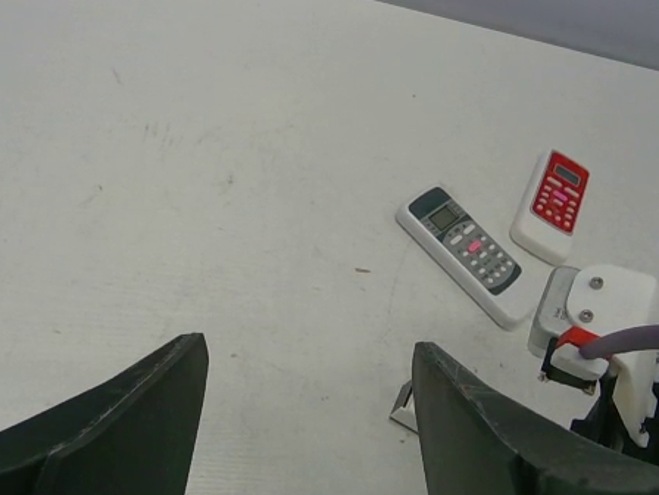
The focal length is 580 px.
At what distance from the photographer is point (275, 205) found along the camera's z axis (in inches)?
17.78

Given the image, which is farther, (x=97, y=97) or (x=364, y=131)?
(x=364, y=131)

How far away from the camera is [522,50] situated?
67.9 centimetres

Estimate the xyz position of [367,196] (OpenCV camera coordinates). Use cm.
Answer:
(3.1, -4.1, 48.5)

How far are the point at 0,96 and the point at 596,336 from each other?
430 mm

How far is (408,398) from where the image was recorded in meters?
0.39

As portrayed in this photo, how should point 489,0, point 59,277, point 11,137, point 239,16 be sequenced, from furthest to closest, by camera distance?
point 489,0 > point 239,16 > point 11,137 > point 59,277

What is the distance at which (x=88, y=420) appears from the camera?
0.09 meters

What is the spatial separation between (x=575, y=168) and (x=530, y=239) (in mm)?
118

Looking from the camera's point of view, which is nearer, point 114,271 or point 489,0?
point 114,271

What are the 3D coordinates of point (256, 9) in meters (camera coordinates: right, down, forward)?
(-0.071, -0.230, 0.575)

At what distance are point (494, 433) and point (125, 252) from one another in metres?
0.35

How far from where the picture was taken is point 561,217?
1.702ft

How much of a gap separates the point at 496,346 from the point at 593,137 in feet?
1.02

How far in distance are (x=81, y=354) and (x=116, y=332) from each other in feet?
0.08

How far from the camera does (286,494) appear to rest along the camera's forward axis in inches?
13.26

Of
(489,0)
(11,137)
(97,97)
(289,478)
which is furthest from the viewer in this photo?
(489,0)

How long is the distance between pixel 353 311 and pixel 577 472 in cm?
35.5

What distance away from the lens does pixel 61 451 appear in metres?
0.07

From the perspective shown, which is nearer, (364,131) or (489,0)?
(364,131)

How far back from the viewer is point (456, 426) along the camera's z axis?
0.10 meters

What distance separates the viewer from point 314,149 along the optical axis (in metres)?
0.50

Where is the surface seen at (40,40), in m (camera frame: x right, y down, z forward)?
(-0.233, -0.166, 0.472)
